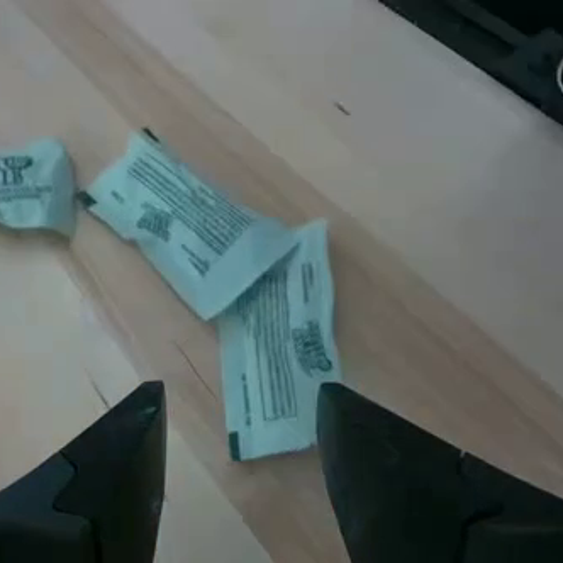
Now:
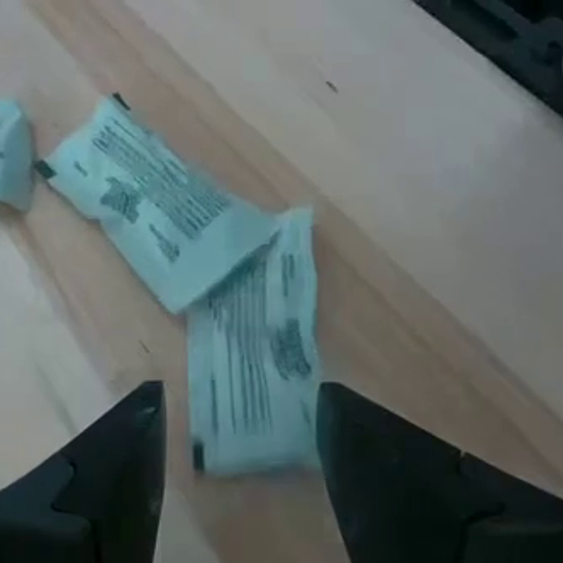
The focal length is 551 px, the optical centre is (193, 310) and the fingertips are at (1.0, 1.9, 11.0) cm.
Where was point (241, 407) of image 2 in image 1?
[270, 401]
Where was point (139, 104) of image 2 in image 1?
[167, 136]
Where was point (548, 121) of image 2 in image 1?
[545, 127]
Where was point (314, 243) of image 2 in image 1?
[330, 252]
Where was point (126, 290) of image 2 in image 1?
[163, 303]
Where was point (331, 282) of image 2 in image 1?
[347, 286]
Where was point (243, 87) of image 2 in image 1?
[261, 115]
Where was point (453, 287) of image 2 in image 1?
[461, 286]
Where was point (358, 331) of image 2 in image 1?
[374, 330]
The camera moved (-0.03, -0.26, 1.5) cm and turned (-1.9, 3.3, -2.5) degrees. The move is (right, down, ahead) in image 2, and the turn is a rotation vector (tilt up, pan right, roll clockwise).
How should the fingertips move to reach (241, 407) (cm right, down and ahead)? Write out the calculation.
Match in image 1: (270, 401)
Lens distortion: small
Without the rotation = (270, 401) rotated by (1.9, -3.3, 2.5) degrees = (234, 384)
Parallax in y = 384 - 407 = -23 px
Pixels from centre = 384 - 310 = 74 px
Depth = (focal length * move down - pixels from centre * move ahead) / parallax = (551 * (-0.26) - 74 * 1.5) / (-23) = (-143.26 - 111) / (-23) = -254.26 / (-23) = 11.1 cm
Right of the camera = (x - centre x) * depth / focal length = (241 - 193) * 11.1 / 551 = 1.0 cm
Down from the camera = (y - centre y) * depth / focal length = (407 - 310) * 11.1 / 551 = 2.0 cm
Offset = (right, down, depth) - fingertips = (1.0, 2.0, 11.1) - (1.0, 1.9, 11.0) = (0.0, 0.1, 0.1) cm
Would closing now pinch that exact spot? yes
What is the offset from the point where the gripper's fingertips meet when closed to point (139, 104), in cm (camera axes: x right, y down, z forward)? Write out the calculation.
Match in image 1: (167, 136)
Lens distortion: small
Without the rotation = (167, 136) rotated by (1.9, -3.3, 2.5) degrees = (143, 113)
Parallax in y = 113 - 104 = 9 px, too small to triangulate
Depth by eye: about 15.7 cm
Right of the camera = (x - centre x) * depth / focal length = (139 - 193) * 15.7 / 551 = -1.5 cm
Down from the camera = (y - centre y) * depth / focal length = (104 - 310) * 15.7 / 551 = -5.9 cm
Offset = (right, down, depth) - fingertips = (-1.5, -5.9, 15.7) - (1.0, 1.9, 11.0) = (-2.5, -7.8, 4.7) cm
Would closing now pinch that exact spot? no
